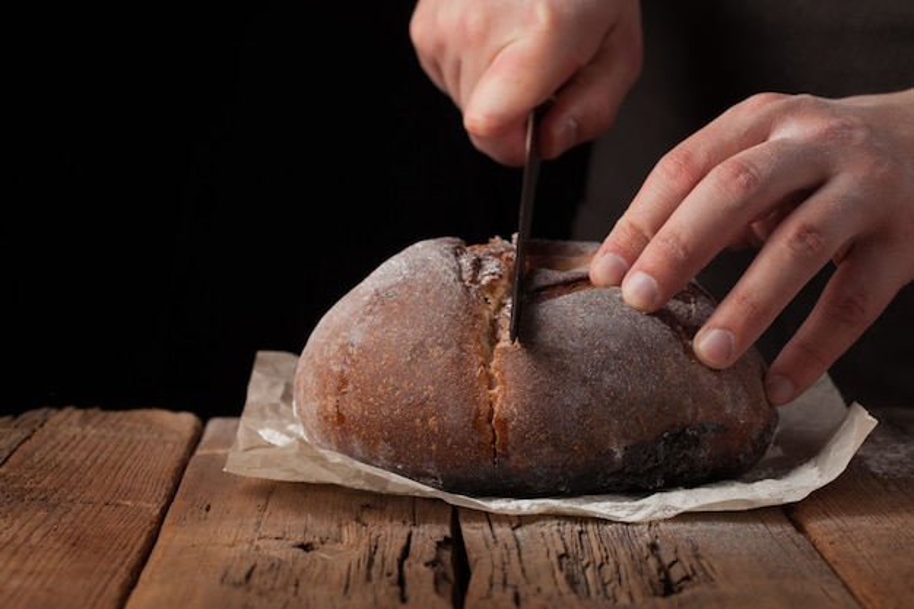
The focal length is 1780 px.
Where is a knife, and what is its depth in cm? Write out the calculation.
Position in the image: (526, 219)
Edge pixels: (511, 339), (540, 105)
Size in pixels = √((540 − 511)² + (339 − 105)²) = 236 px
Physical size ≈ 9.9 cm
Distance from the camera = focal length × physical size ÷ size in pixels = 1780 × 9.9 ÷ 236 = 74.7 cm
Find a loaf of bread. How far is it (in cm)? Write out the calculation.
Position in the image: (526, 392)
Edge pixels: (302, 352), (776, 414)
Size in pixels = √((776 − 302)² + (414 − 352)²) = 478 px
Physical size ≈ 19.9 cm
Distance from the camera = focal length × physical size ÷ size in pixels = 1780 × 19.9 ÷ 478 = 74.1 cm
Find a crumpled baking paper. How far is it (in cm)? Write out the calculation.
Position in the image: (768, 482)
Edge pixels: (234, 447), (843, 469)
Size in pixels = √((843 − 234)² + (469 − 447)²) = 609 px
Physical size ≈ 26.4 cm
Distance from the camera = focal length × physical size ÷ size in pixels = 1780 × 26.4 ÷ 609 = 77.2 cm
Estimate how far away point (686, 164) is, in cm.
75.6
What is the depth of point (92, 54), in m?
1.104
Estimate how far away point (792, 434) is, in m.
0.841
